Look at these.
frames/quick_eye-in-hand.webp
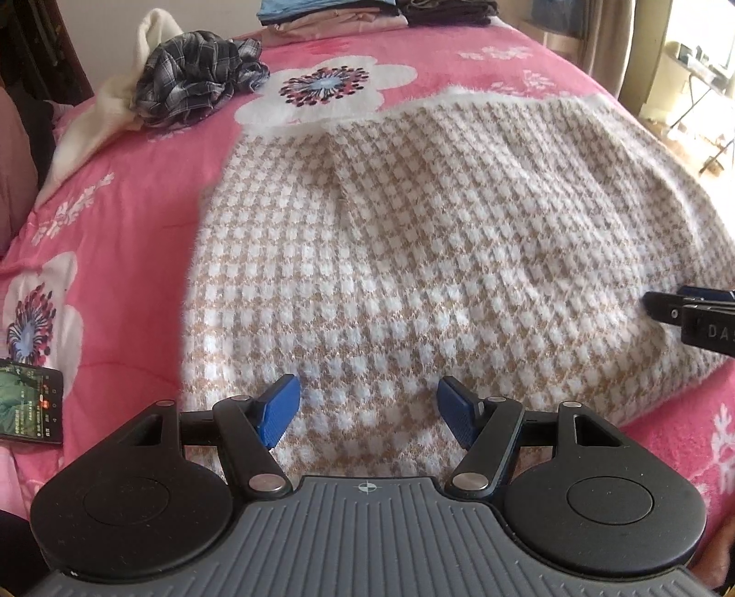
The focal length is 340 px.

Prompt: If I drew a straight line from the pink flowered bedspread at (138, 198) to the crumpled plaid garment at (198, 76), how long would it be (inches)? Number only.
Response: 8.0

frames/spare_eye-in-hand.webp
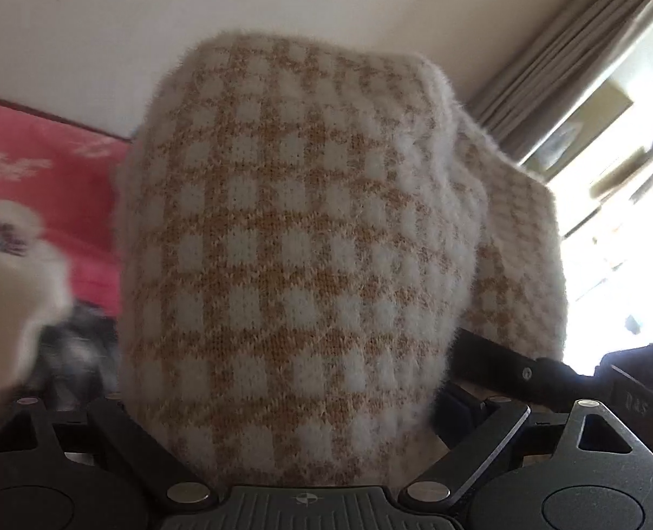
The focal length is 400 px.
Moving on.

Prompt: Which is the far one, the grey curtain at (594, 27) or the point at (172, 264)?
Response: grey curtain at (594, 27)

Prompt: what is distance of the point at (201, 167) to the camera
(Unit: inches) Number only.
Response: 3.4

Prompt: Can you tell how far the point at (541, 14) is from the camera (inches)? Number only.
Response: 56.9

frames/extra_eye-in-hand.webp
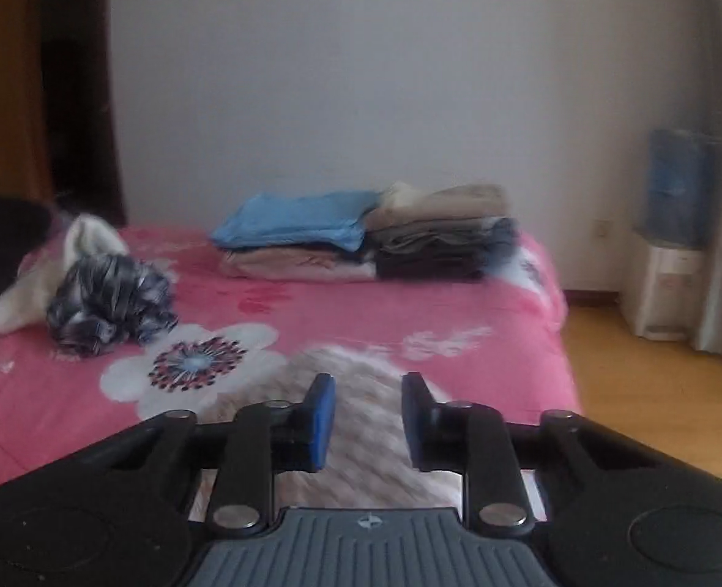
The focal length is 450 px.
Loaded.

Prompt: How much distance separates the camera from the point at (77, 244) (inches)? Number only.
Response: 24.0

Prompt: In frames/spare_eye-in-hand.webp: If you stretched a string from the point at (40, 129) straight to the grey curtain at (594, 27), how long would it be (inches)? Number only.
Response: 75.2

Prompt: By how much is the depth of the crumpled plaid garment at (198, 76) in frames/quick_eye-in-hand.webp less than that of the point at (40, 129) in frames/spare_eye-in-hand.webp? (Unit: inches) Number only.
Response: 7.1

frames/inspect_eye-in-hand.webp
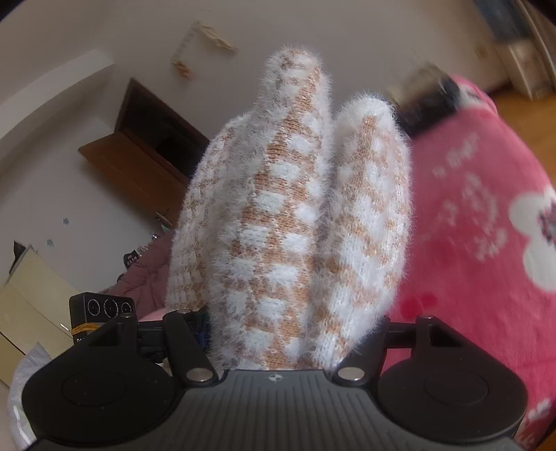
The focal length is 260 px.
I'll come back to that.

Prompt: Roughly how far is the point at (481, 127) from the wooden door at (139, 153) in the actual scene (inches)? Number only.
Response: 107.6

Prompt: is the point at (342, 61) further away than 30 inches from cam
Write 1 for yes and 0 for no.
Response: 1

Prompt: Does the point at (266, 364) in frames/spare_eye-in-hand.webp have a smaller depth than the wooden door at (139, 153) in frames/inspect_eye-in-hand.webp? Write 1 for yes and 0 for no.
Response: 1

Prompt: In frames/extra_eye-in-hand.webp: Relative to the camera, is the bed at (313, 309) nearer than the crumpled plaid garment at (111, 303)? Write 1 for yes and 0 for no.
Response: 0

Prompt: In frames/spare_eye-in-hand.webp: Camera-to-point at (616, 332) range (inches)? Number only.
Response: 92.6

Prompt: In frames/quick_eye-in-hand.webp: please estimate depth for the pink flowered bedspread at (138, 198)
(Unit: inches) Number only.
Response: 11.4

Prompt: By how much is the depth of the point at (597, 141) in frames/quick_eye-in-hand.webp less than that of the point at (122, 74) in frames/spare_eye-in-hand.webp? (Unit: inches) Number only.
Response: 36.5

